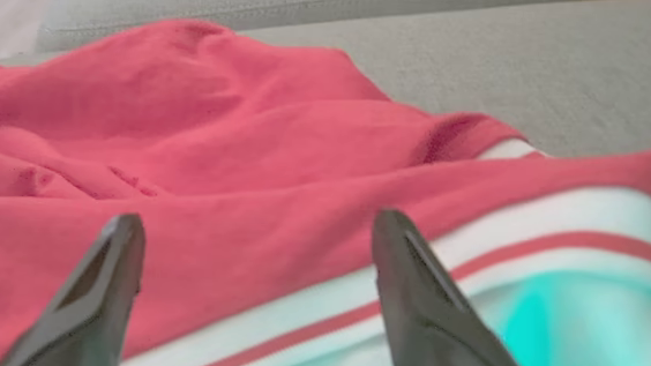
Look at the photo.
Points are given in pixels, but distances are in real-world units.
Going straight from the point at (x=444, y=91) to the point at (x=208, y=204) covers 16.1 centimetres.
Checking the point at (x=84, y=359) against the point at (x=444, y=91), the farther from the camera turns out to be the point at (x=444, y=91).
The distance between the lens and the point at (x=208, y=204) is 16.4 centimetres.
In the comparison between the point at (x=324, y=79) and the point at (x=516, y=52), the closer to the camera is the point at (x=324, y=79).
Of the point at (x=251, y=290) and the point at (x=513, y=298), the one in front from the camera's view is the point at (x=513, y=298).
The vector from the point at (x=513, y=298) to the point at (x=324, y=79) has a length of 12.1 centimetres.
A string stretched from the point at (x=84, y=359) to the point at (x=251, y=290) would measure 7.6 centimetres.
